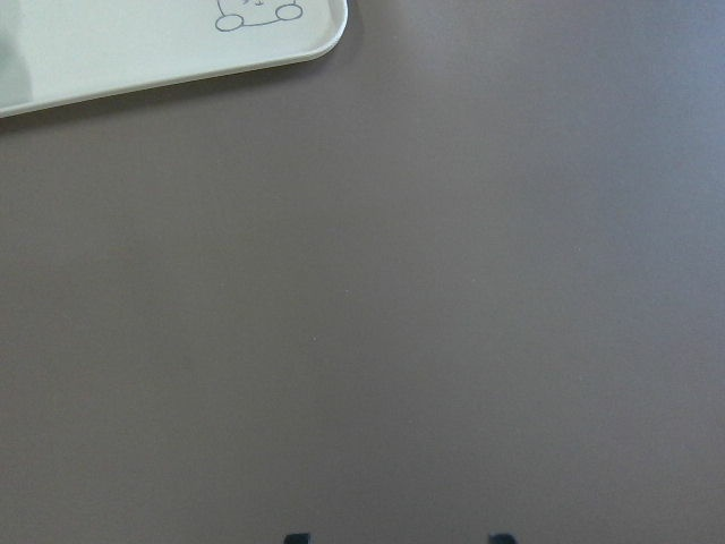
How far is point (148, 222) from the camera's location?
0.254 m

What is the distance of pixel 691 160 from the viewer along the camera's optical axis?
0.872ft

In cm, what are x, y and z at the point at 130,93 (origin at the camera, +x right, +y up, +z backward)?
(-11.9, 9.3, -26.9)

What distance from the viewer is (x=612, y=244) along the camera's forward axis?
255 millimetres

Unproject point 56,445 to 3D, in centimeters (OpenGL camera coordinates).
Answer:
(-13.5, -7.5, -23.2)

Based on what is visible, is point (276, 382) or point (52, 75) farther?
point (52, 75)

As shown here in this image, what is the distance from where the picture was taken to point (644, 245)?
0.255 meters

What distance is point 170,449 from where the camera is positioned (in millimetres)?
230

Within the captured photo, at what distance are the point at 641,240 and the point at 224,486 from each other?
0.224 meters

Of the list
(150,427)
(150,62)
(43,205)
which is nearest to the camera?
(150,427)

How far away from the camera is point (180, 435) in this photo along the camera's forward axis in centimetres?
23.1

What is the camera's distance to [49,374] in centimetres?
23.8

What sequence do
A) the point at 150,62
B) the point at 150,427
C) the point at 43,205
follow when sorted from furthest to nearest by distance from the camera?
the point at 150,62
the point at 43,205
the point at 150,427

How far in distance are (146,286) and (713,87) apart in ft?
1.002

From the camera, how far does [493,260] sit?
0.828ft

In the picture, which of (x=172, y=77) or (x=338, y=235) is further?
(x=172, y=77)

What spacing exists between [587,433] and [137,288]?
0.711 ft

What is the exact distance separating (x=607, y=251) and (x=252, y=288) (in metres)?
0.171

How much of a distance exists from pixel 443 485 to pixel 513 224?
0.410 ft

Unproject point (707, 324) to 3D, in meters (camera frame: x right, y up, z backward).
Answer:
(0.162, -0.023, -0.247)

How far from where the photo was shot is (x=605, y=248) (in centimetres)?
25.4

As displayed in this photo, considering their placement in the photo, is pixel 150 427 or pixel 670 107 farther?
pixel 670 107

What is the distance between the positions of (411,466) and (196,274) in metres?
0.131
